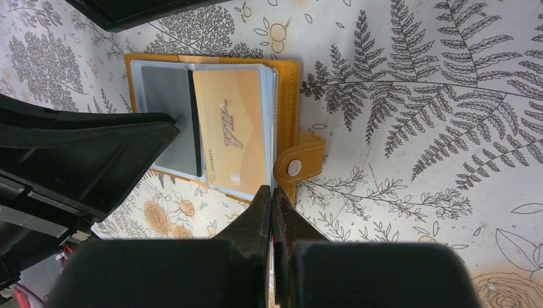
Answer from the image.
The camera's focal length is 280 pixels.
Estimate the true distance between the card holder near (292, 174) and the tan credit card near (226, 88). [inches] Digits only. 2.8
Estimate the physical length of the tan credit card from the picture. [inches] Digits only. 3.3
